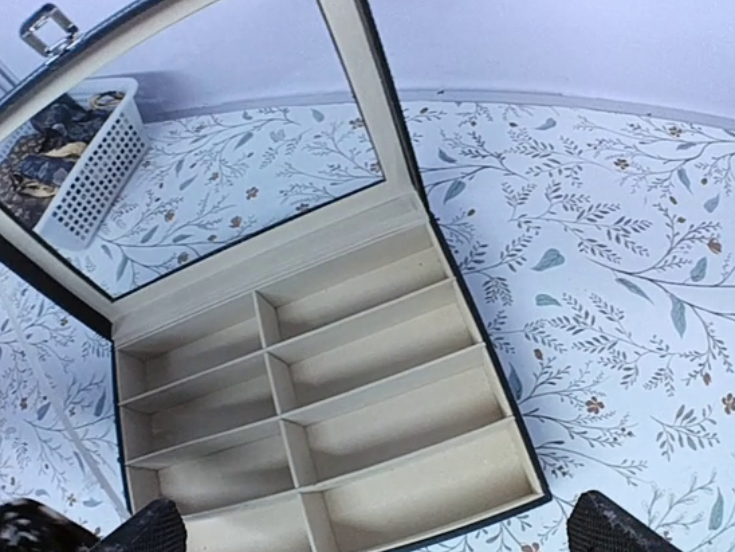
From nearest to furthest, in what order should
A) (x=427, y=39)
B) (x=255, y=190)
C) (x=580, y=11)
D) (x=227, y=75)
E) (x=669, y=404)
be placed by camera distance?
(x=669, y=404)
(x=580, y=11)
(x=427, y=39)
(x=255, y=190)
(x=227, y=75)

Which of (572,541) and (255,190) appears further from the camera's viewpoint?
(255,190)

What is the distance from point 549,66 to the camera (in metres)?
0.445

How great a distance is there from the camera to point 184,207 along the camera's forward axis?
52.9 centimetres

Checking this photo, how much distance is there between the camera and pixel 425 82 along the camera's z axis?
51.2cm

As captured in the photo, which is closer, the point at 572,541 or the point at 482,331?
the point at 572,541

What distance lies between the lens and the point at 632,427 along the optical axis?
1.009ft

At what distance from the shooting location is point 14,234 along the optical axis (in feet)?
0.973

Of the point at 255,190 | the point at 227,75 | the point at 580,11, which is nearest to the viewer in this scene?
the point at 580,11

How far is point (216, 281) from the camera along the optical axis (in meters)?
0.399

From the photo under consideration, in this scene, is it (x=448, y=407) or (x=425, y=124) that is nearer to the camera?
(x=448, y=407)

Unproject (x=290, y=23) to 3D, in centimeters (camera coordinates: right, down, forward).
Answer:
(-8.9, -29.1, 47.0)

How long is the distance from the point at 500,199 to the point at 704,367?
0.246 meters

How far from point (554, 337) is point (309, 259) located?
8.58 inches

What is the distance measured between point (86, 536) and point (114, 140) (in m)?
0.504

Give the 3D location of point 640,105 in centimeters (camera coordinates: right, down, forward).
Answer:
(31.3, -19.8, 43.8)

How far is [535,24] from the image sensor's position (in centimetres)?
40.2

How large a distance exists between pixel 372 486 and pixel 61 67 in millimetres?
371

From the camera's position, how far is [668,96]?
42.2 cm

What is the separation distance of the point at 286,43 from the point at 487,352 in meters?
0.421

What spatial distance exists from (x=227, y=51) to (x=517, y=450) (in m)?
0.552

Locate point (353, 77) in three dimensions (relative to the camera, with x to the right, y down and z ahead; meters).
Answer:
(-0.010, -0.134, 0.290)

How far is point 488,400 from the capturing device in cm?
34.8
